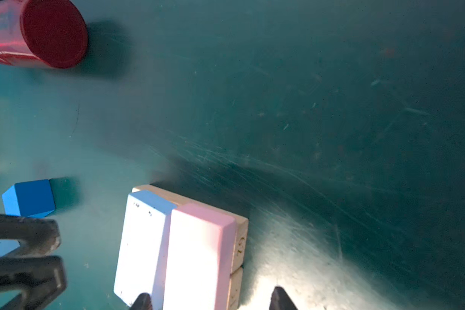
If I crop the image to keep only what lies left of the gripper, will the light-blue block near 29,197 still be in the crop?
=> Yes
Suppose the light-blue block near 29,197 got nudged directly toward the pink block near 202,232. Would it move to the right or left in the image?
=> Right
